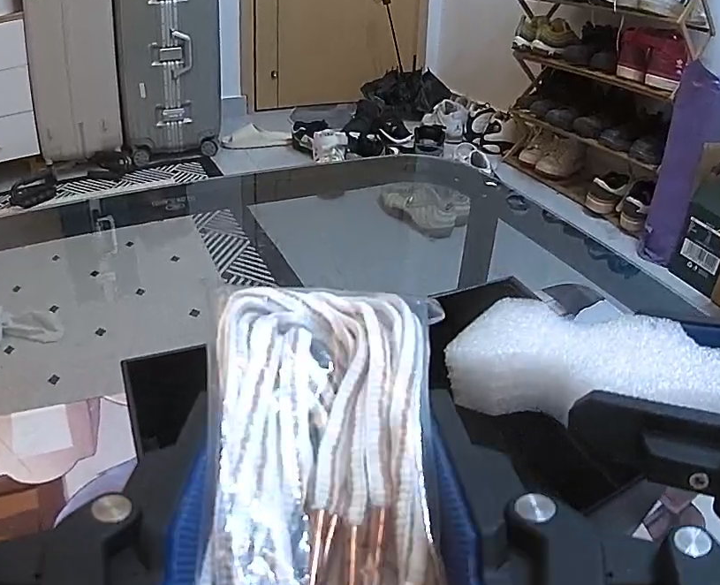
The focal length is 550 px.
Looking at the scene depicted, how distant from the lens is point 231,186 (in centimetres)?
53.2

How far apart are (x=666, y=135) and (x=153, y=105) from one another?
163.1 centimetres

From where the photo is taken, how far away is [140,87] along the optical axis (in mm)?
1591

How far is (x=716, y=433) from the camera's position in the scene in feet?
0.339

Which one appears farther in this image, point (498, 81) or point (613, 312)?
point (498, 81)

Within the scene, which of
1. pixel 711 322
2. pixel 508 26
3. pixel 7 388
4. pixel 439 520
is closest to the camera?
pixel 439 520

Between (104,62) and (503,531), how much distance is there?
71.89 inches

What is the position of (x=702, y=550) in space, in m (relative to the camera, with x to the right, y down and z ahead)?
(0.055, 0.041, 0.066)

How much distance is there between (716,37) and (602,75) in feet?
1.321

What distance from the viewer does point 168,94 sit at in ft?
5.390

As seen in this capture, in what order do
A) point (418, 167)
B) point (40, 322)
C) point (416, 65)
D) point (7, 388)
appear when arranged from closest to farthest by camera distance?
point (418, 167) → point (7, 388) → point (40, 322) → point (416, 65)

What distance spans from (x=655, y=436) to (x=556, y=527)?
0.056 meters

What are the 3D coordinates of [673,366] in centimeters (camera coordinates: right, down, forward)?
(8.4, 2.1, 12.8)

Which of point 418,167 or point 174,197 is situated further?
point 418,167

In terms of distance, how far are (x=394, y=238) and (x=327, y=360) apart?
34.1 cm

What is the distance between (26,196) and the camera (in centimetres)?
146.5

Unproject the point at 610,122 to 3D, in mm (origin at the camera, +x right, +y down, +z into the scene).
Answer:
(787, -517, 1508)

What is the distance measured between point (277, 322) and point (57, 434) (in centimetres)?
18.6

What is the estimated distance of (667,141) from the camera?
127.1 centimetres

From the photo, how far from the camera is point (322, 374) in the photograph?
12.0cm

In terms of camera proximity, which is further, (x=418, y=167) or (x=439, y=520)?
(x=418, y=167)

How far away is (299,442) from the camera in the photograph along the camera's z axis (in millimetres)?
108

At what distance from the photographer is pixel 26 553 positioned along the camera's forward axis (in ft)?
0.217
